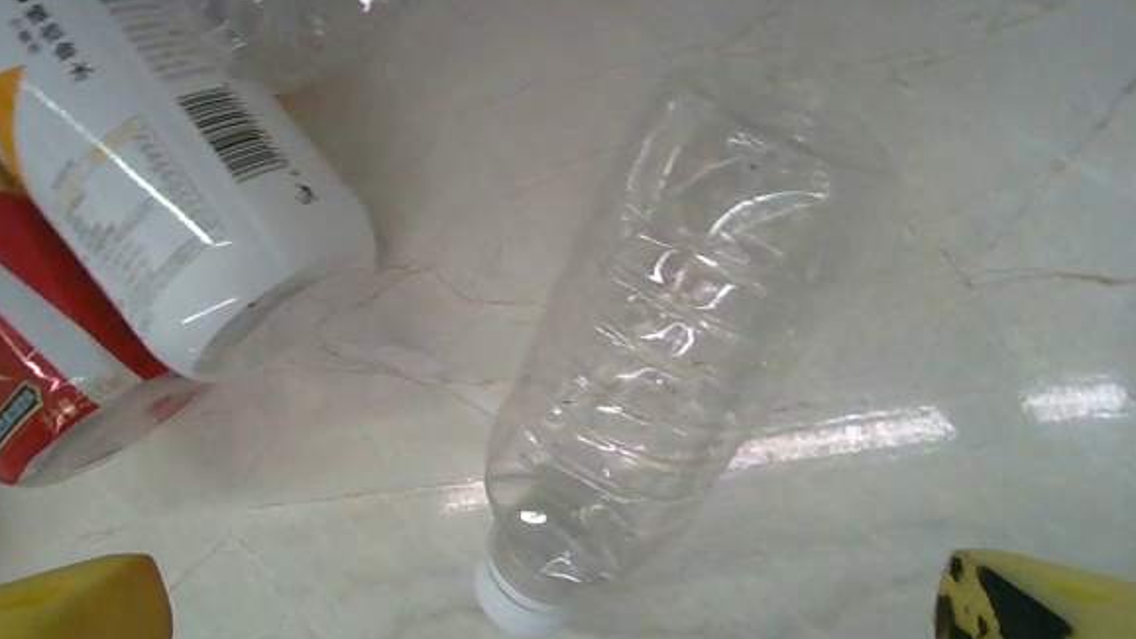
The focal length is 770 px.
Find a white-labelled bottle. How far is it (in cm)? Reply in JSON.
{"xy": [203, 211], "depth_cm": 17.8}
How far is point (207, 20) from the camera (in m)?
0.238
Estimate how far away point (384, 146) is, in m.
0.228
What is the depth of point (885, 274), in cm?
18.9
